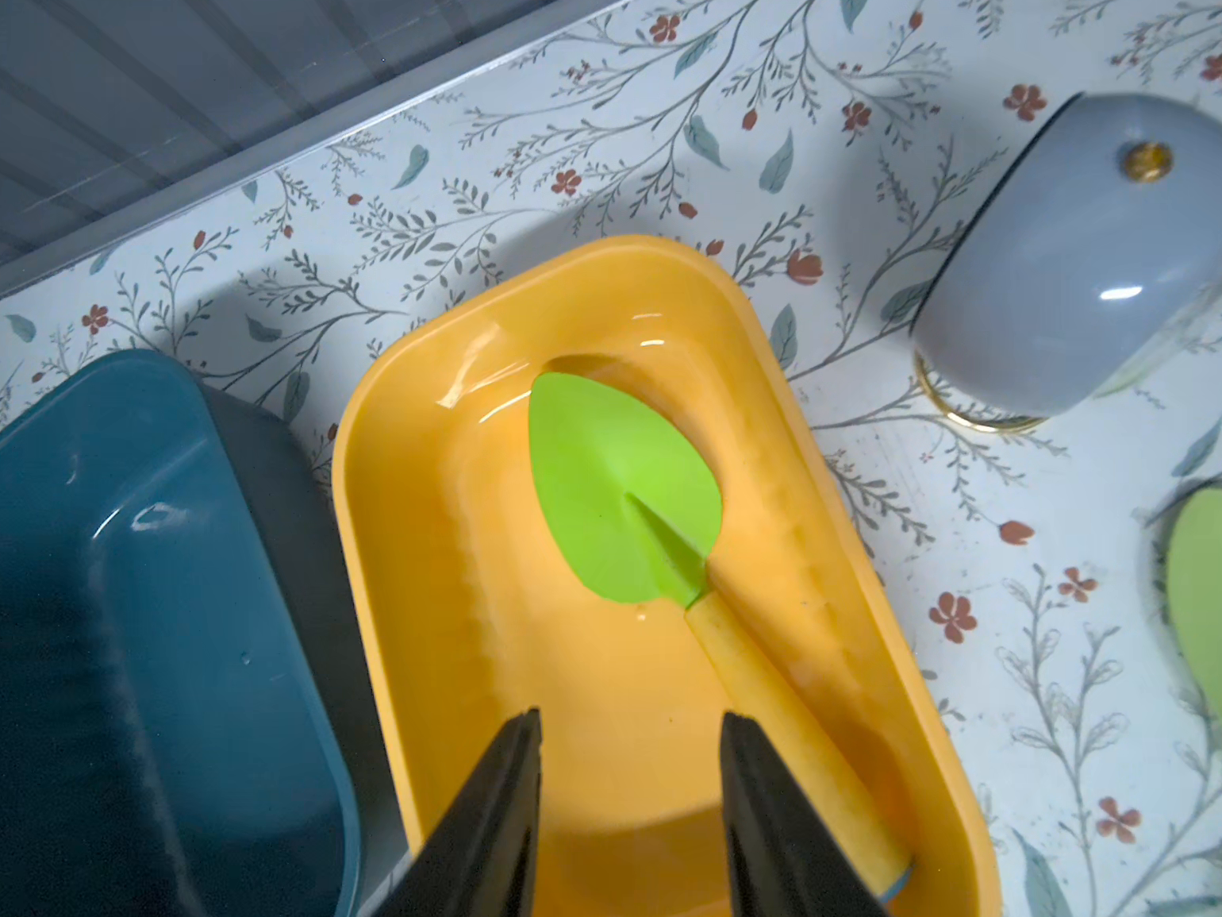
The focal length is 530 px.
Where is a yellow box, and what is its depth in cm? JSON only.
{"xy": [487, 635], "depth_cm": 23.6}
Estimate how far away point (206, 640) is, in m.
0.266
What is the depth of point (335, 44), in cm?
31.3
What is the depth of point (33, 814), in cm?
22.1
